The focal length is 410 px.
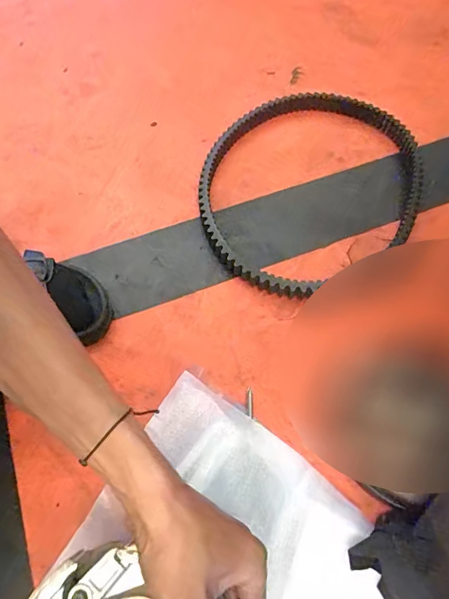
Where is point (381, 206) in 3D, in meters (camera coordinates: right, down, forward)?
(0.210, -0.124, 0.547)

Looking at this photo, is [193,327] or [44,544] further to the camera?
[193,327]

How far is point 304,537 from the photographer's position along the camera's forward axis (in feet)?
1.172

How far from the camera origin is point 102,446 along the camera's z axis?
24.9 centimetres

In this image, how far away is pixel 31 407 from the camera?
0.841 ft

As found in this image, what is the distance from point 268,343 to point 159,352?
0.123 m

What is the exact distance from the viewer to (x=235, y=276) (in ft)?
1.606

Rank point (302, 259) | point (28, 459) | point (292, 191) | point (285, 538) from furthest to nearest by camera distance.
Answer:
point (292, 191) → point (302, 259) → point (28, 459) → point (285, 538)

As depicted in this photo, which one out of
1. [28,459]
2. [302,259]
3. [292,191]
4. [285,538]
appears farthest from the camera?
[292,191]

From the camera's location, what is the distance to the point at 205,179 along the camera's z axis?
548mm

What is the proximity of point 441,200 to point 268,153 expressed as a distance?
24.9cm

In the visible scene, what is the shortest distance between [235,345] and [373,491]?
0.642ft

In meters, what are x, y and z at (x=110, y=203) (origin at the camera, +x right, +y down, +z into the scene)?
(-0.156, -0.131, 0.562)

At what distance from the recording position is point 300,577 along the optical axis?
0.347m

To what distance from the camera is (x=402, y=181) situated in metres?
0.551

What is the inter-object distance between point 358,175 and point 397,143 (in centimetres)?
8.2

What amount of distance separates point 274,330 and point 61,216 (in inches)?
13.02

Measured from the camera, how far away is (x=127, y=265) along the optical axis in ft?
1.670

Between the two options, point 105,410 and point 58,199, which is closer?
point 105,410

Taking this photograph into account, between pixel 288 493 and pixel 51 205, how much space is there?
47.3cm

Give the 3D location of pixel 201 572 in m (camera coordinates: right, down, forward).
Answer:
(-0.013, 0.156, 0.235)

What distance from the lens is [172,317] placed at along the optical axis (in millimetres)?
478

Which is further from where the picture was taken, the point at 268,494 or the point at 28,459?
the point at 28,459
